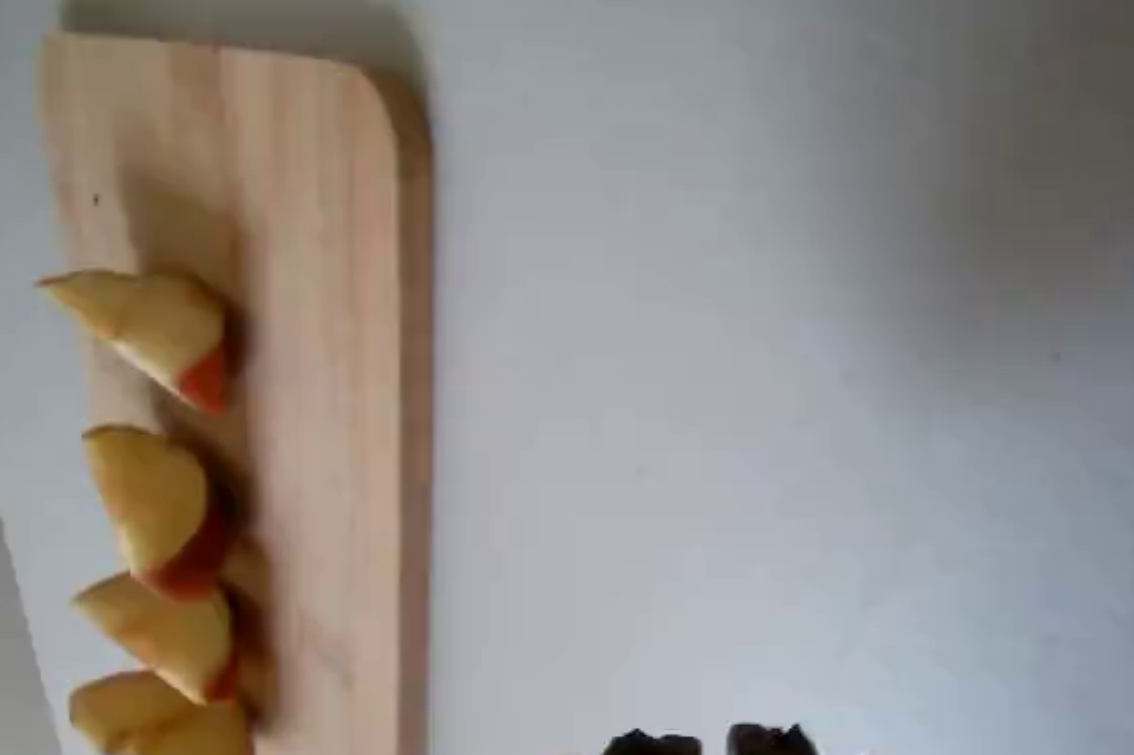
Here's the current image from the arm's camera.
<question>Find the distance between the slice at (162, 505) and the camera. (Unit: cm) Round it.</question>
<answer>20 centimetres</answer>
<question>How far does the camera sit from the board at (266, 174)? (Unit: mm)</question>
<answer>166 millimetres</answer>
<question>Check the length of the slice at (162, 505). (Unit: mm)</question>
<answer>53 millimetres</answer>
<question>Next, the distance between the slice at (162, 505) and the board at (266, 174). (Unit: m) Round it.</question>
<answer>0.10 metres</answer>
